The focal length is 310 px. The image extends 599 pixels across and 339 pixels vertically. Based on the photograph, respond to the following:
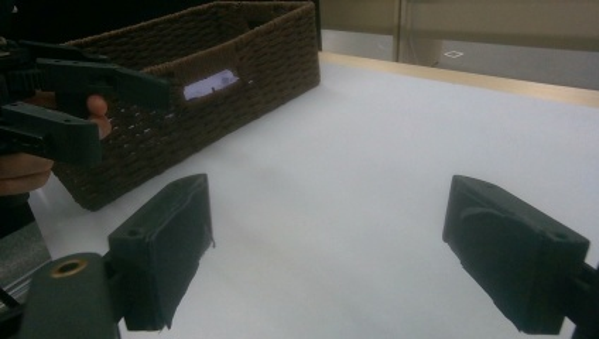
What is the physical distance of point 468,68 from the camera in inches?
79.62

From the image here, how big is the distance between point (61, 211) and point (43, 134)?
0.25 meters

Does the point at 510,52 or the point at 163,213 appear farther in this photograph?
the point at 510,52

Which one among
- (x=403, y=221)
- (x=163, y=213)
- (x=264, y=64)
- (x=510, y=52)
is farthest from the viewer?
(x=510, y=52)

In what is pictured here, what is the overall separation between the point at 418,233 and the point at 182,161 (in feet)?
0.93

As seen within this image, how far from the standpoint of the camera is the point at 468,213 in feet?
0.24

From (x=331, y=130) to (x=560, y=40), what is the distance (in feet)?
4.75

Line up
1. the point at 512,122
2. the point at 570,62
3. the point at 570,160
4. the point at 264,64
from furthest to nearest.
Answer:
1. the point at 570,62
2. the point at 264,64
3. the point at 512,122
4. the point at 570,160

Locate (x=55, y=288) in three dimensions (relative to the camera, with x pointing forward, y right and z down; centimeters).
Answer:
(4.6, -3.7, 1.8)

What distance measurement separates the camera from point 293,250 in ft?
0.82

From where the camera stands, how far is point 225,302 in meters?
0.22

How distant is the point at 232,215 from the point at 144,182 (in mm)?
135

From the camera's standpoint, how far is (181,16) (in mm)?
555

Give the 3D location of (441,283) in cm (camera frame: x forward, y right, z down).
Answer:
(21.0, 9.8, 7.8)

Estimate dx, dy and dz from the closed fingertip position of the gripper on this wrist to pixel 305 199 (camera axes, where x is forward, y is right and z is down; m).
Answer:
(0.184, -0.002, 0.023)

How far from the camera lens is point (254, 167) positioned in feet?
1.15

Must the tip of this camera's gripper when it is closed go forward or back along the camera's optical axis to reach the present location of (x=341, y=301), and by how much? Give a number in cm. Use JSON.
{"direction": "forward", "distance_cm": 9.8}

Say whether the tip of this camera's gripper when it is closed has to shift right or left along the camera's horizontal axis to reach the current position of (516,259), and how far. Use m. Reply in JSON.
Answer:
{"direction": "right", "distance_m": 0.034}

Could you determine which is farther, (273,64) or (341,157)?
(273,64)

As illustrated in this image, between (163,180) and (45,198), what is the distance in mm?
142

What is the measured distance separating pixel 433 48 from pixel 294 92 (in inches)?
75.95

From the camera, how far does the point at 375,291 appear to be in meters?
0.21

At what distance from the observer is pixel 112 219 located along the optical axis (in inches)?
12.35

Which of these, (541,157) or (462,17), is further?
(462,17)

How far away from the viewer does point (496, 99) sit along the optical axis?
0.40 m

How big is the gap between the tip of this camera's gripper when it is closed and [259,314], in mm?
141

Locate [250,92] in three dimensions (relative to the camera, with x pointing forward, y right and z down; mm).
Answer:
(420, -66, -105)
